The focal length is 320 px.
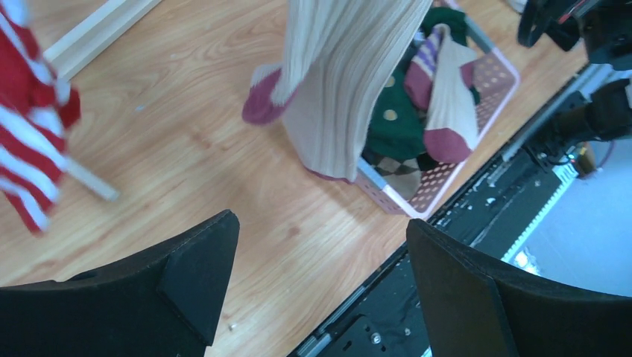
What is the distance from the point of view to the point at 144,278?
7.6cm

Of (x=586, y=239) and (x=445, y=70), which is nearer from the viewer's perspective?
(x=445, y=70)

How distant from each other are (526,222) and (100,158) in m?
0.637

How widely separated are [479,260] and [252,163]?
36.3cm

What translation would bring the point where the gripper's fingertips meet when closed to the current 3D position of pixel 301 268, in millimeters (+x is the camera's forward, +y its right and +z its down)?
(272, -26, 95)

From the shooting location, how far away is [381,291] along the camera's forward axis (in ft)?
1.473

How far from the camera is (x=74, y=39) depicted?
0.352 metres

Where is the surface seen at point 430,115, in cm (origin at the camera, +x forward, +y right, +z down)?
(40.6, 13.7, -8.4)

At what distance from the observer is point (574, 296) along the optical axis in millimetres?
59

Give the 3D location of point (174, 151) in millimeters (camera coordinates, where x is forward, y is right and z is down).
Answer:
(399, -183, -38)

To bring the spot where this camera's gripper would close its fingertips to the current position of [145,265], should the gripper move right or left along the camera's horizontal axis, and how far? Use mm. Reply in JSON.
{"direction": "left", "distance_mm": 46}

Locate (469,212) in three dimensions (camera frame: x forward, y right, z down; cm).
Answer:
(51.4, 23.8, 4.9)

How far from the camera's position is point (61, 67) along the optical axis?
36.5 centimetres

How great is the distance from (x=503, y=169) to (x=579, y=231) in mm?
193

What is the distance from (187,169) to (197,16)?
0.701 feet

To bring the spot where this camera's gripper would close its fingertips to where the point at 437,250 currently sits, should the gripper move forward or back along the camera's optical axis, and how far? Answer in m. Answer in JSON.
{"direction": "back", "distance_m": 0.042}

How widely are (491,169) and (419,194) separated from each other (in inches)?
7.78

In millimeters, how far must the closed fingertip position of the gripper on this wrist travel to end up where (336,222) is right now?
299

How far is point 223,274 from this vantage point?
5.13 inches

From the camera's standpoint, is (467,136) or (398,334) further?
(398,334)

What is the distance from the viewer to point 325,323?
1.386 ft

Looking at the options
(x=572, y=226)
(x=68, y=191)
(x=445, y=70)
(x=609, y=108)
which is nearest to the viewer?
(x=68, y=191)

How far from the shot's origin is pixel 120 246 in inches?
14.36

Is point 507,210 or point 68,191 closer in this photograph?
point 68,191

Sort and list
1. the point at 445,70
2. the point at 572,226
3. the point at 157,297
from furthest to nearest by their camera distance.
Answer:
the point at 572,226
the point at 445,70
the point at 157,297

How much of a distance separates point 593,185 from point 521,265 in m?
0.247

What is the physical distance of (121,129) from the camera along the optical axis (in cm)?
38.5
